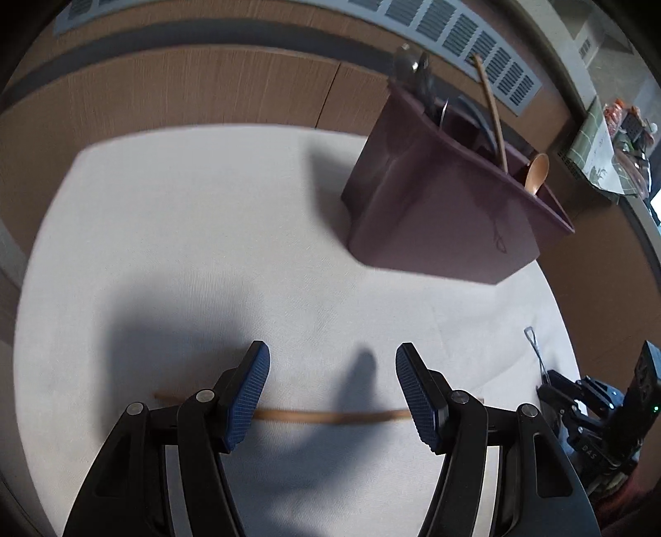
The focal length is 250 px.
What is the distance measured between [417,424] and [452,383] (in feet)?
0.287

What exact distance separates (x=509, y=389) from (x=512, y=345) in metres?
0.046

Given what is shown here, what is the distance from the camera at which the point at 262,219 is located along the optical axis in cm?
16.6

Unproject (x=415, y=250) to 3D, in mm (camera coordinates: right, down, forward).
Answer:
(57, -20, 164)

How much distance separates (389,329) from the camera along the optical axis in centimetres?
15.6

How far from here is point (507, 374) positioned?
0.171 m

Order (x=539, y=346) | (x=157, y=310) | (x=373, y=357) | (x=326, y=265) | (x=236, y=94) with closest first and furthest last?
(x=157, y=310) → (x=373, y=357) → (x=326, y=265) → (x=236, y=94) → (x=539, y=346)

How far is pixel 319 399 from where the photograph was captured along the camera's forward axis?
121mm

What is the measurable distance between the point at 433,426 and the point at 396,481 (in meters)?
0.078

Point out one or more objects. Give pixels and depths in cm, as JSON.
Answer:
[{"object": "wooden stick", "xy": [331, 416], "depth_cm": 11.8}]

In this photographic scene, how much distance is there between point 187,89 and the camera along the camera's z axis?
0.522ft

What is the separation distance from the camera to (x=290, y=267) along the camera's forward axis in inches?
6.08

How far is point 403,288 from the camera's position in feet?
0.583

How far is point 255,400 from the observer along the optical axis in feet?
0.300

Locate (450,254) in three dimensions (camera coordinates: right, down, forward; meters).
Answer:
(0.087, -0.018, 0.172)

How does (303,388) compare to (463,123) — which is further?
(463,123)

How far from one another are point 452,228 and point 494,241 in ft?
0.152

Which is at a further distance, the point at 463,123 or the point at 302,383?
the point at 463,123
